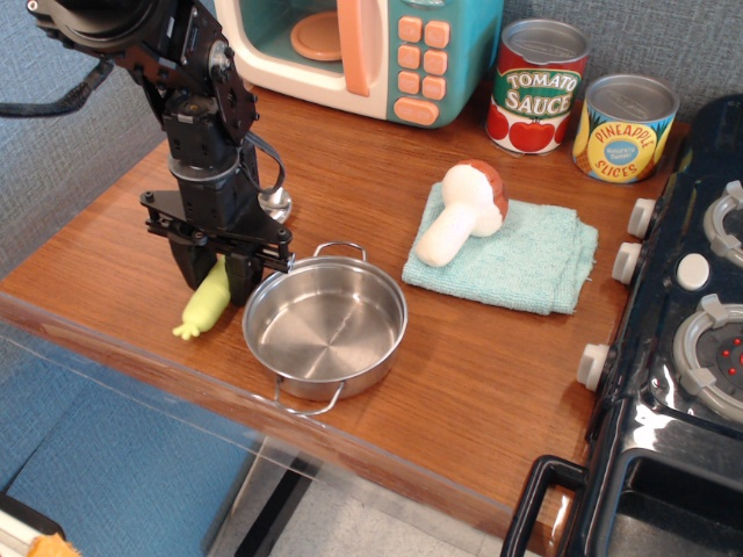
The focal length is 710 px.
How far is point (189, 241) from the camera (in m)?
0.447
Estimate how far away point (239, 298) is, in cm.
46.2
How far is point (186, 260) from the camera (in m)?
0.453
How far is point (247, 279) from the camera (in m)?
0.443
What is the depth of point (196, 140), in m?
0.379
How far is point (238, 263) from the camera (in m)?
0.435
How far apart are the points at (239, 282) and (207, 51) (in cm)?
15.9
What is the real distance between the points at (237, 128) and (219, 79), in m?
0.039
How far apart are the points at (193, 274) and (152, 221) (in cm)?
4.3
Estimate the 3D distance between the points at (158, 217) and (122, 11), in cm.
21.0
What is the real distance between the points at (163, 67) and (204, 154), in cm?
8.0
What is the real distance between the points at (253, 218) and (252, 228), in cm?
0.8
